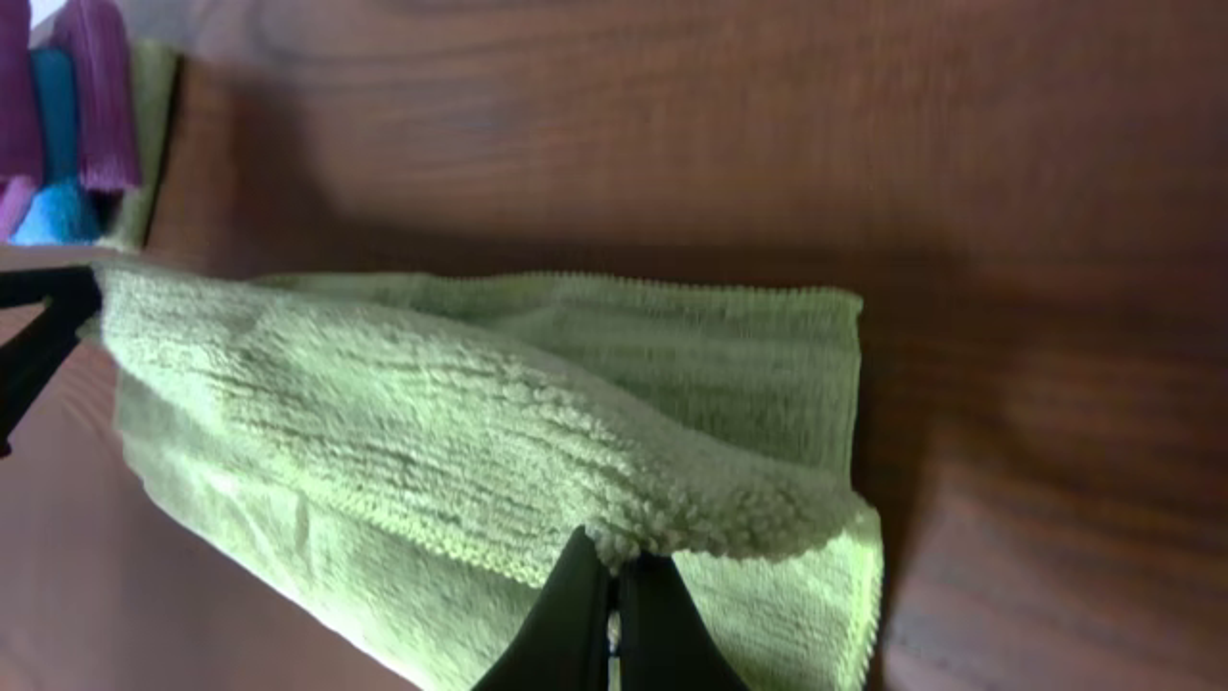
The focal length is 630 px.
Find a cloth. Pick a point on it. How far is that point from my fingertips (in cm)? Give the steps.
Where the fingertips would meet: at (607, 571), depth ≈ 9.5 cm
Cloth: at (62, 221), depth ≈ 36.1 cm
Forward = object depth - fingertip depth = 36.1 - 9.5 = 26.6 cm
Right of the fingertips ≈ -32.0 cm
Down from the fingertips ≈ -10.6 cm
Total distance = √(forward² + right² + down²) = √(26.6² + (-32.0)² + (-10.6)²) = 42.9 cm
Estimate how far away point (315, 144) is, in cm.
27.3
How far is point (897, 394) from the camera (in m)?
0.128
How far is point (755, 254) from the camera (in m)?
0.149
